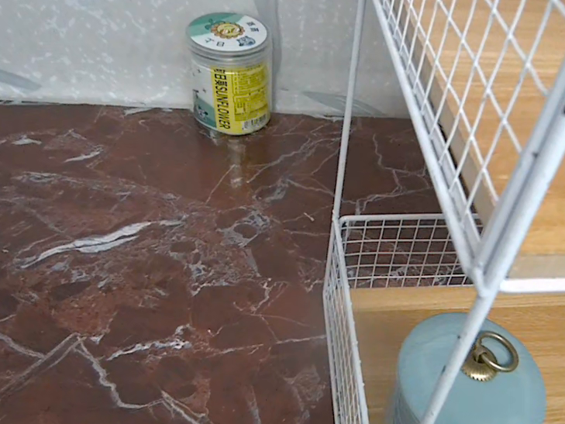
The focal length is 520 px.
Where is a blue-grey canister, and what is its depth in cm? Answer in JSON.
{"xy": [491, 417], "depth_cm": 26.1}
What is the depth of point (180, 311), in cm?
39.7
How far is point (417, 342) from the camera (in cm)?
28.4
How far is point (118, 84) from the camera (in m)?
0.564
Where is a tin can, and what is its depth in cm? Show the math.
Pixel: (228, 36)
Opposite edges: (192, 77), (270, 70)
Size in pixels = sqrt((270 - 192)**2 + (77 - 70)**2) = 78 px
Actual size ~ 7.5 cm
Distance from the camera = focal length * actual size / size in pixels = 520 * 7.5 / 78 = 50.0 cm
